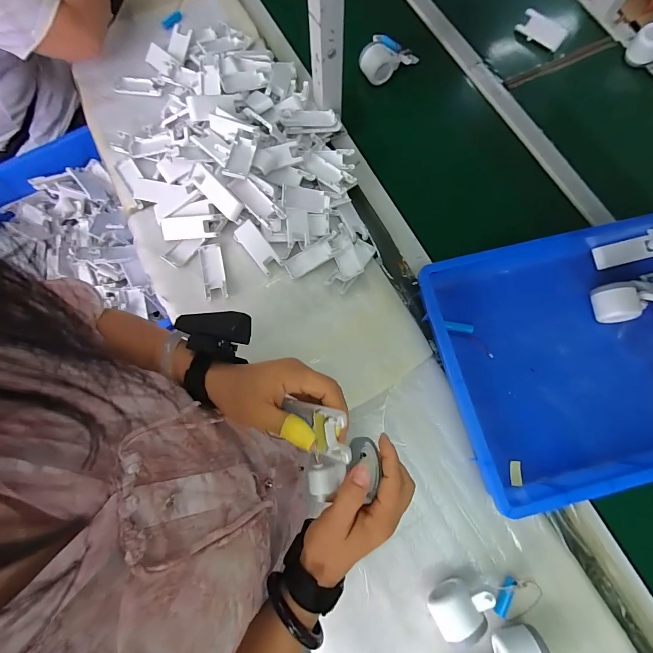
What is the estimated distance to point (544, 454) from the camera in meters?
0.531

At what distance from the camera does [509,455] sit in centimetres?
53.4

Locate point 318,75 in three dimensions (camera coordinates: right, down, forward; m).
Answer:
(-0.013, -0.435, 0.611)

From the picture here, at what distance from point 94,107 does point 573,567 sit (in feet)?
4.004

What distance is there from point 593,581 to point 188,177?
87.8cm

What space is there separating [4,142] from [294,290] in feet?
2.640

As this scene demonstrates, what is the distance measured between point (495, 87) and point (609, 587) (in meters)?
0.894

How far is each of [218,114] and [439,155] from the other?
49.3 centimetres

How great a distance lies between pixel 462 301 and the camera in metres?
0.595

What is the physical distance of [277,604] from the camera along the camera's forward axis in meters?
0.311

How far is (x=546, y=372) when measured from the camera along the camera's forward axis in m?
0.571

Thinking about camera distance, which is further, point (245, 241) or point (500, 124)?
point (500, 124)

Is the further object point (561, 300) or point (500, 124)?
point (500, 124)

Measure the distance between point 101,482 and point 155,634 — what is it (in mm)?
96

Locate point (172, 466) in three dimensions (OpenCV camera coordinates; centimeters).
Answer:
(-11.7, 10.6, 26.7)

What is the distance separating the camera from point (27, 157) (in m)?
0.790

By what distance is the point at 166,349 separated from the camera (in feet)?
1.190

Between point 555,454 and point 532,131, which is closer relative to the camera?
point 555,454

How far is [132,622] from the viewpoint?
209 mm

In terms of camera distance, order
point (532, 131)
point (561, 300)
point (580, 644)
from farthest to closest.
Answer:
point (532, 131) > point (561, 300) > point (580, 644)

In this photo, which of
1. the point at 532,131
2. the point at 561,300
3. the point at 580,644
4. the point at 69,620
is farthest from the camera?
the point at 532,131

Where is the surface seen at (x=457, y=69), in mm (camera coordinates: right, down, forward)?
(277, -541, 744)

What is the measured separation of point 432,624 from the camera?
18.75 inches
